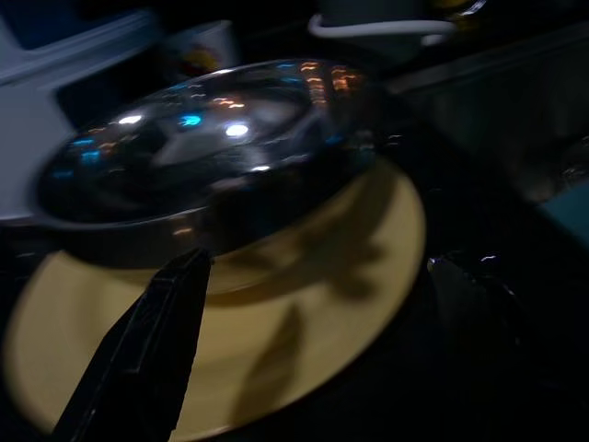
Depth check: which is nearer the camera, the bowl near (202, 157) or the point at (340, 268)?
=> the point at (340, 268)
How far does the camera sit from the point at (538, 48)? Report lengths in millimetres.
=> roughly 440 millimetres
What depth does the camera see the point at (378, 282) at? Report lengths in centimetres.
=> roughly 16.3 centimetres
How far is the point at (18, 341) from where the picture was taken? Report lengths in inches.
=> roughly 6.9 inches
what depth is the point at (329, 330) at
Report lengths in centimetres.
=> roughly 15.0 centimetres
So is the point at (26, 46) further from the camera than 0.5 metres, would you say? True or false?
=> false
